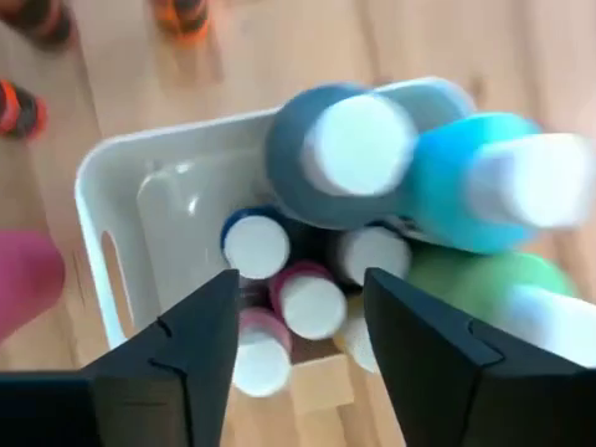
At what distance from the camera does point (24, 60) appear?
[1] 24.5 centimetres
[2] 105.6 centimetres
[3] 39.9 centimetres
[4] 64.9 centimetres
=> 1
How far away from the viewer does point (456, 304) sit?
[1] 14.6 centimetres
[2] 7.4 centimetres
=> 1
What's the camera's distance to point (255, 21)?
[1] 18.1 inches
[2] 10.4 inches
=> 2
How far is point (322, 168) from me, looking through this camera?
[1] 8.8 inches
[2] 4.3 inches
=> 2
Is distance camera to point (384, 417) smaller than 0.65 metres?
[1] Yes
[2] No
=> 1
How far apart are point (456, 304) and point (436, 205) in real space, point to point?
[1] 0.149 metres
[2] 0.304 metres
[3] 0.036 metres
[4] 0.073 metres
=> 3
